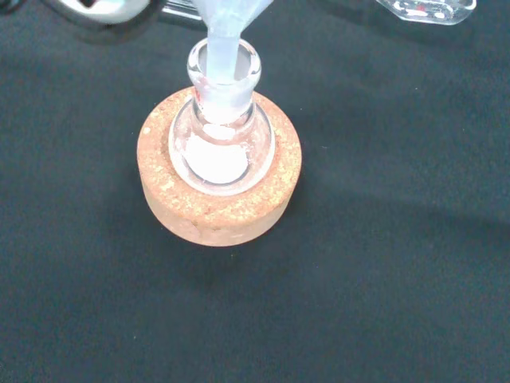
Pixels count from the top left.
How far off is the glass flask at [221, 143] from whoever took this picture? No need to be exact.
Around 21 centimeters
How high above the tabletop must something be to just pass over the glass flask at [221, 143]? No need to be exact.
Around 9 centimeters
